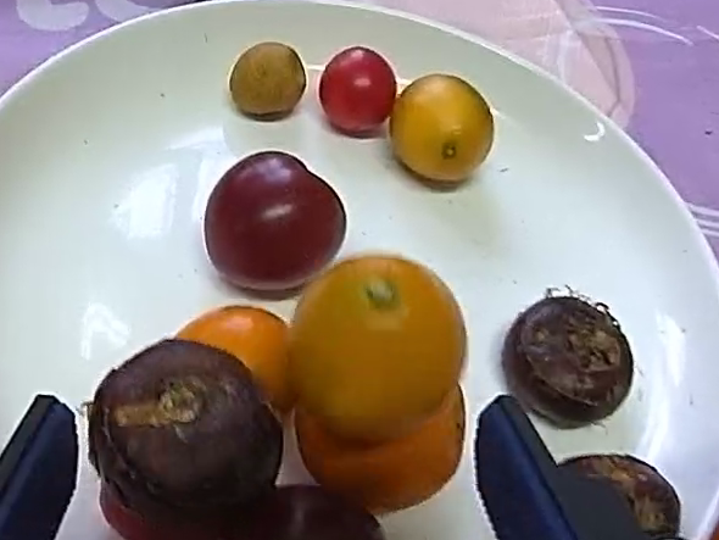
Query: If the camera fired its flash, would the orange fruit near (x=377, y=332) catch more of that light than the red tomato near (x=356, y=83)?
Result: yes
Query: If this scene were split into depth-ordered layers for compositing, would the layer for the red tomato near (x=356, y=83) sit above the layer for the orange fruit near (x=377, y=332)?
Result: no
